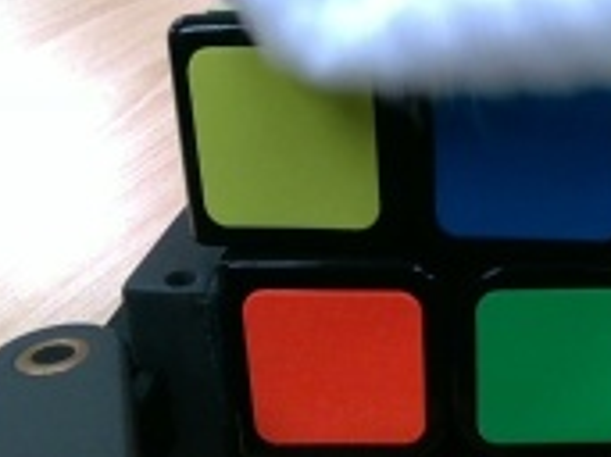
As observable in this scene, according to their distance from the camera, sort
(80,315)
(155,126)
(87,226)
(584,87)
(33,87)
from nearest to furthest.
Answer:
(584,87), (80,315), (87,226), (155,126), (33,87)

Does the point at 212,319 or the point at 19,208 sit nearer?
the point at 212,319

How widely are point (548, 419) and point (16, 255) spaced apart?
0.20 meters

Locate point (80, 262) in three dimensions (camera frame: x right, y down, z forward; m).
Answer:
(-0.062, 0.009, 0.233)

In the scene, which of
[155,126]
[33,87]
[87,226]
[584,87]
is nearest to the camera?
[584,87]

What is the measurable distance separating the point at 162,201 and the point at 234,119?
0.18 meters

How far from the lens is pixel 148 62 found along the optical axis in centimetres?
30.1

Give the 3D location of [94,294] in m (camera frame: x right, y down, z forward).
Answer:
(-0.055, 0.018, 0.224)

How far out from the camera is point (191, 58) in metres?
0.07

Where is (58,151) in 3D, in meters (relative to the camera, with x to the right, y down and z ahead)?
(-0.079, -0.026, 0.271)

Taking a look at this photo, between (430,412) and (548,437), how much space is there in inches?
0.43

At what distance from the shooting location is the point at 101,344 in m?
0.07

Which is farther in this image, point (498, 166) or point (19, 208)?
point (19, 208)

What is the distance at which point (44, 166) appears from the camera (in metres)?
0.27

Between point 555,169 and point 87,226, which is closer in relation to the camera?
point 555,169

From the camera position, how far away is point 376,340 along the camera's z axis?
0.226 ft

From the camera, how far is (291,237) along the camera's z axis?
0.228ft

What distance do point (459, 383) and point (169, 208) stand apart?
0.600 feet

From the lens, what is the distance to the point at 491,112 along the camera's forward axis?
0.06m

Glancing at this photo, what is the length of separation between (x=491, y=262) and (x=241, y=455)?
0.102 feet

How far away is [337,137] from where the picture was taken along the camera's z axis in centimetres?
6.5

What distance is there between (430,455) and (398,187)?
0.03m

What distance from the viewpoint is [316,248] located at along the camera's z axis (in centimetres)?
6.9
